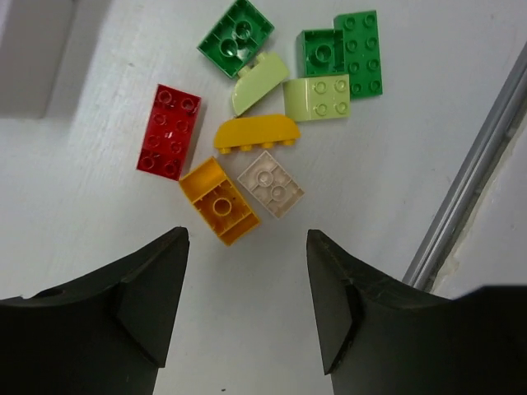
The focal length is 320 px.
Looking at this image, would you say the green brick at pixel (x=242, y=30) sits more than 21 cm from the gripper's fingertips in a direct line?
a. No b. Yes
a
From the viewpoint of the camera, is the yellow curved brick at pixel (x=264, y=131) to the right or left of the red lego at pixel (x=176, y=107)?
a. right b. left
a
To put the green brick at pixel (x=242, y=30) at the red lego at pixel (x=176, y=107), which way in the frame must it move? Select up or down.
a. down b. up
a
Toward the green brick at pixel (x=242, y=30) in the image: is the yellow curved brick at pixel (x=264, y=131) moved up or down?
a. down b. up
b
